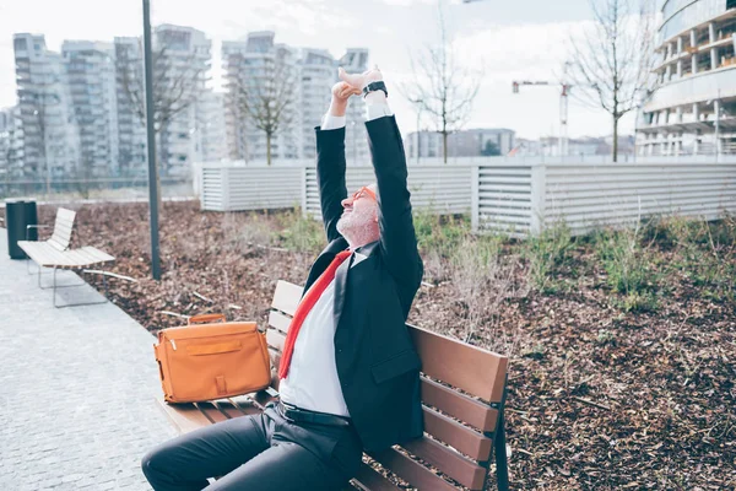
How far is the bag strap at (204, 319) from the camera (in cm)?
365.7
